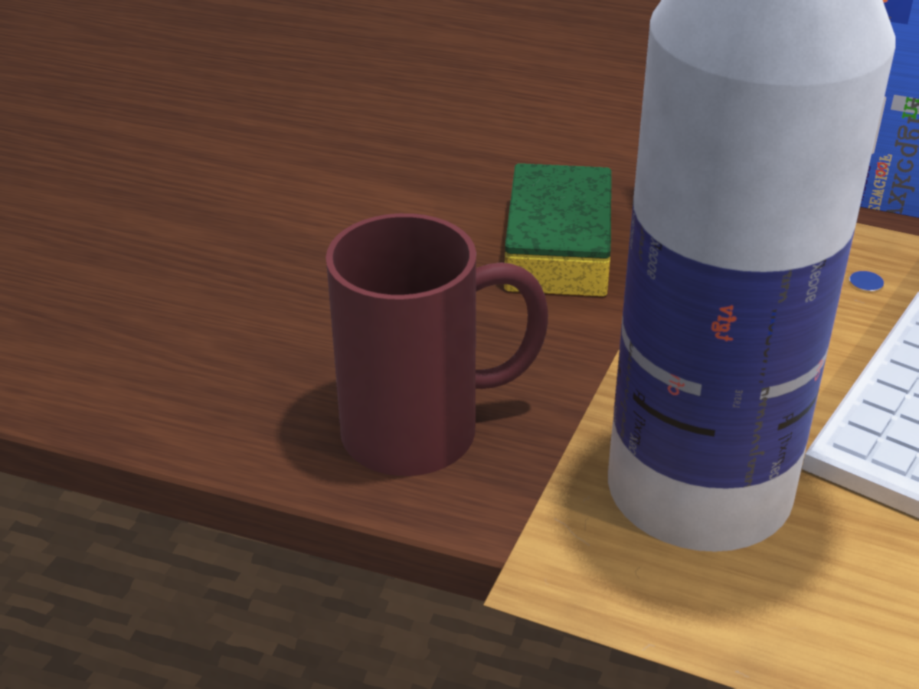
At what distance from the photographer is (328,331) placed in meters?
0.712

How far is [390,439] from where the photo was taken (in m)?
0.610

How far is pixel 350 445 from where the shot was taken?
63.1 cm

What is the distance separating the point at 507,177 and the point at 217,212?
0.186 meters

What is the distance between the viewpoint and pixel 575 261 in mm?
720

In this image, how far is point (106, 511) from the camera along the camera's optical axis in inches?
72.47

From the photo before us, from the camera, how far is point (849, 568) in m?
0.577

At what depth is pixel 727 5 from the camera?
0.442m

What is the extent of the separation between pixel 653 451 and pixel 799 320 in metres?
0.093

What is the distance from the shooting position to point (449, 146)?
86.8 centimetres

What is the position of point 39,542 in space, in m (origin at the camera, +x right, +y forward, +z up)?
(-0.582, 1.795, -0.274)

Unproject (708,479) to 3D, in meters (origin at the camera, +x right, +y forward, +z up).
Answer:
(0.107, 0.557, -0.058)

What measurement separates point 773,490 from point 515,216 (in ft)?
0.801

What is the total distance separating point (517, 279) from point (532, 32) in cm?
45.5

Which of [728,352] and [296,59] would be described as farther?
[296,59]

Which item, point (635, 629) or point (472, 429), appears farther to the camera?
point (472, 429)

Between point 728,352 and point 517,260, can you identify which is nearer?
point 728,352

